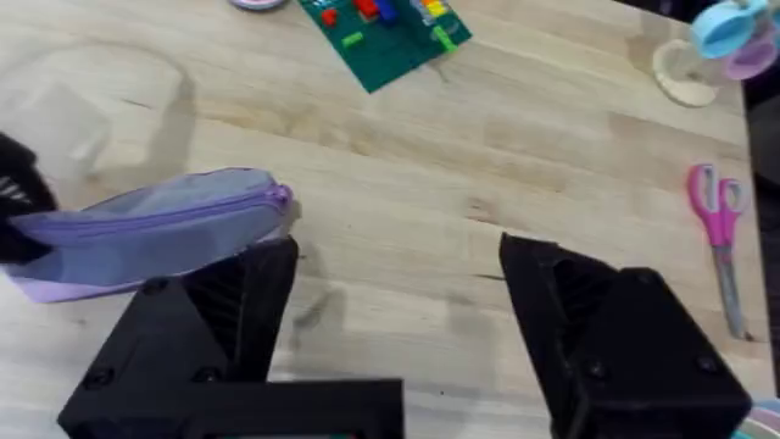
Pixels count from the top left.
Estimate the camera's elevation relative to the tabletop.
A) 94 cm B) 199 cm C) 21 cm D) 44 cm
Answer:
D
